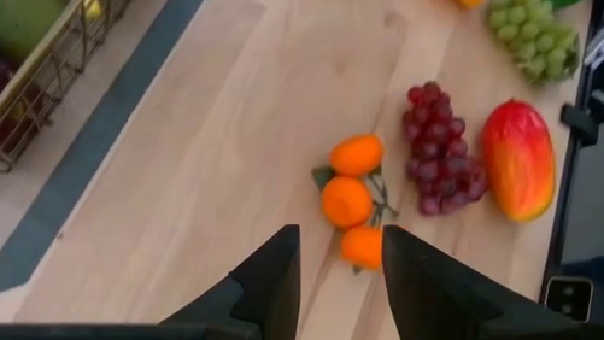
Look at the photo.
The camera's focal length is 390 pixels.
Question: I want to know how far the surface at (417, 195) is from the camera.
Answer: About 37.2 cm

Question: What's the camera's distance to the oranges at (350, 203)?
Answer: About 30.8 cm

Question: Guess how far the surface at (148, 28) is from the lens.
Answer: About 32.8 cm

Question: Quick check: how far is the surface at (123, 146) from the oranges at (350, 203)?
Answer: About 18.1 cm

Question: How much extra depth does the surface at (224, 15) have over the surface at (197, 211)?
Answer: About 4.6 cm

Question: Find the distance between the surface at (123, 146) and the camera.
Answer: About 30.1 cm

